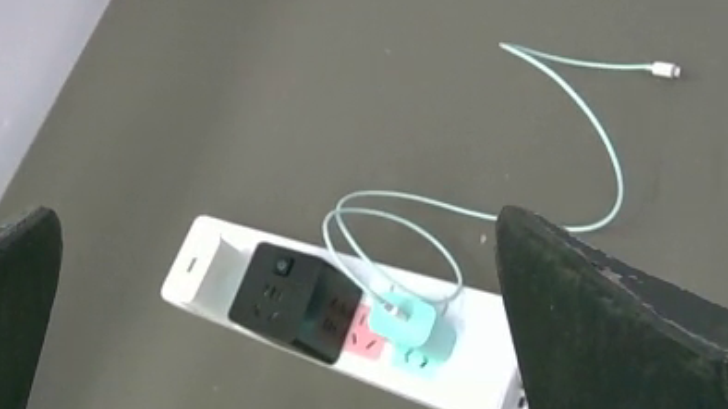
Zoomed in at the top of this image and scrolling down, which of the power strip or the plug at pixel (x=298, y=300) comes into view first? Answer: the plug
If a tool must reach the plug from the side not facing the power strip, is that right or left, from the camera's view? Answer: left
